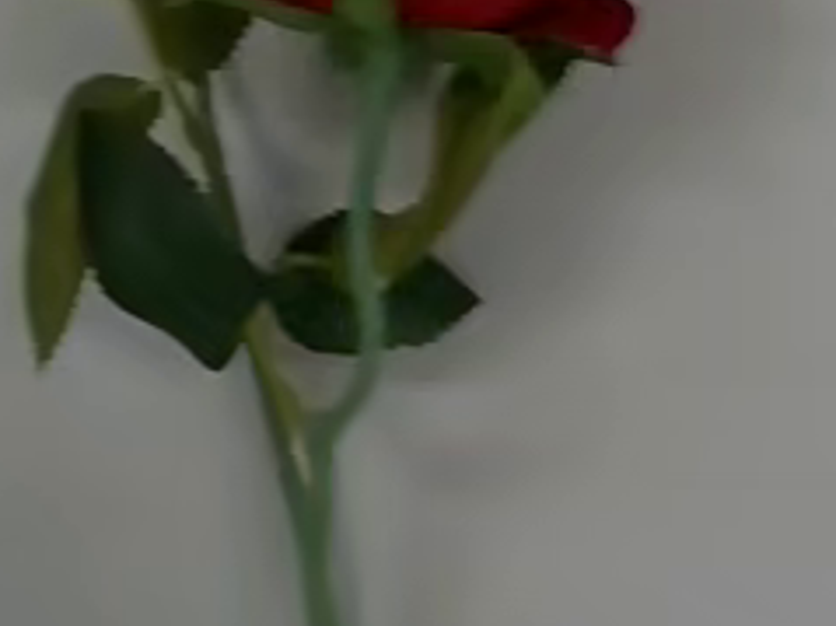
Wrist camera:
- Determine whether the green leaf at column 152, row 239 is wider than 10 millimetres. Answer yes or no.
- Yes.
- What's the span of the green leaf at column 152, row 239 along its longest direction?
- 47 millimetres.
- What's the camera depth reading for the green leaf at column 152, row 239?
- 258 millimetres.
